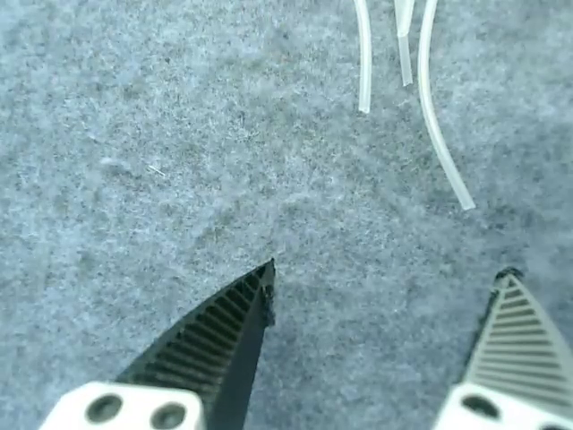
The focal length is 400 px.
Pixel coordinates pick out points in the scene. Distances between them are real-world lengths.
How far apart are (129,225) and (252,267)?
0.046 metres

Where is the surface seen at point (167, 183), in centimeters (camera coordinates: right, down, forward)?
(-4.1, -1.1, 14.1)

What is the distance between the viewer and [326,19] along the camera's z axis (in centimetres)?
13.8

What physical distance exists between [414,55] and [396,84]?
11mm

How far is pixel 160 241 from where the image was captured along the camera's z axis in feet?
0.460

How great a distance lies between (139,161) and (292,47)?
0.217 ft

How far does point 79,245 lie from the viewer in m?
0.143

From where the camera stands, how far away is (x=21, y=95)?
14.9 centimetres

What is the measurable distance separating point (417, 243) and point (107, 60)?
125mm

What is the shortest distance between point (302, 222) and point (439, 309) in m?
0.052

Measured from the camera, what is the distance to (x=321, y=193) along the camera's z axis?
0.443 ft

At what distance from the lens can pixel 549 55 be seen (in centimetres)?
13.0

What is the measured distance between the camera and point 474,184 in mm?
130

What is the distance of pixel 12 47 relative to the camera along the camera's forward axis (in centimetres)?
15.0

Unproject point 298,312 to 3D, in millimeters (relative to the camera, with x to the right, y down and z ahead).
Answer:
(4, 32, 134)

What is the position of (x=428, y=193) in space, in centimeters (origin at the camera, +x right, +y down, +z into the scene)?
(4.6, -0.7, 13.2)

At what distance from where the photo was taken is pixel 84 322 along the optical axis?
0.462 ft

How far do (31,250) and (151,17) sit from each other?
0.093 meters
